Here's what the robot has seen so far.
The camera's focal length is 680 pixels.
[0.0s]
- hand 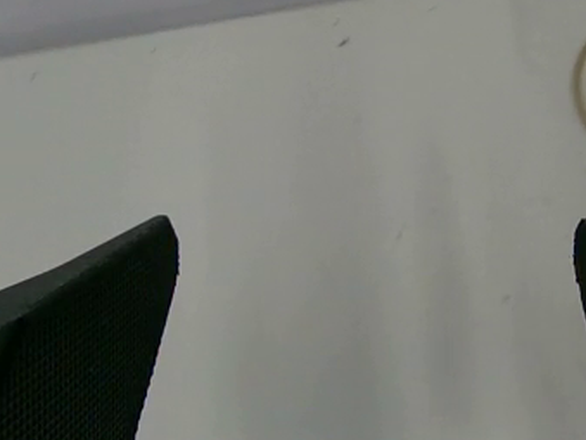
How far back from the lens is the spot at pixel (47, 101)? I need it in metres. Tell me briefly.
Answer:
Maybe 0.591 m.
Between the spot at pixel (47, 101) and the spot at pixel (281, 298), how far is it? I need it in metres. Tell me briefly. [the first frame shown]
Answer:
0.282 m or so.
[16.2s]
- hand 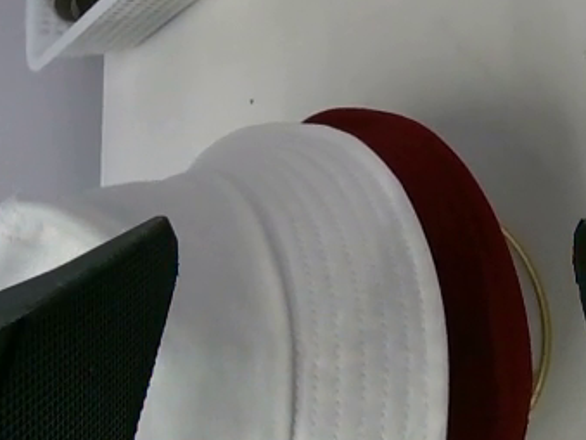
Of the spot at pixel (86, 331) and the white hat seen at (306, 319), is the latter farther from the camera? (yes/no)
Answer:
Yes
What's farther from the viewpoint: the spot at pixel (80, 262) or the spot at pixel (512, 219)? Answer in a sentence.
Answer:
The spot at pixel (512, 219), it's more distant.
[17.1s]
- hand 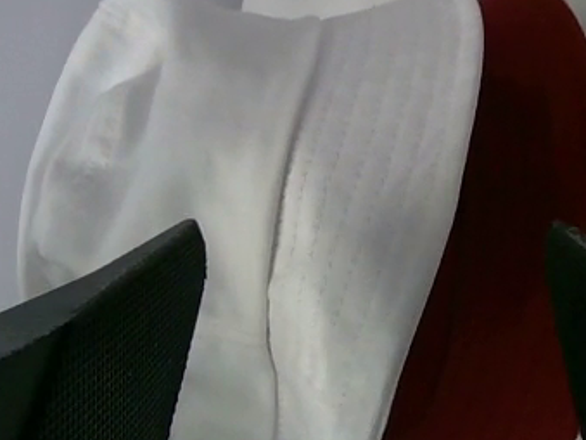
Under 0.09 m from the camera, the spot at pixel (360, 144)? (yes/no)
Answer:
No
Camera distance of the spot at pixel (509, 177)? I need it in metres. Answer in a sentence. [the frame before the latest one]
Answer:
The camera is 0.371 m from the spot at pixel (509, 177).
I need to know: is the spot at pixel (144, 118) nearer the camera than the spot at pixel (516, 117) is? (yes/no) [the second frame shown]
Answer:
No
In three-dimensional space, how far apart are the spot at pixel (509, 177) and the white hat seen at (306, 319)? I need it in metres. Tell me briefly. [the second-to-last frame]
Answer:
Somewhere around 0.192 m.
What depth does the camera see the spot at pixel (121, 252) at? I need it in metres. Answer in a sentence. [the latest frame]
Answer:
It's about 0.222 m away.
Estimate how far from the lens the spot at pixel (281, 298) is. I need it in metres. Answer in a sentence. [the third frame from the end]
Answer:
I'd estimate 0.461 m.
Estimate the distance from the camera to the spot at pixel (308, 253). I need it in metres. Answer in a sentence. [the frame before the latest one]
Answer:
Its depth is about 0.237 m.
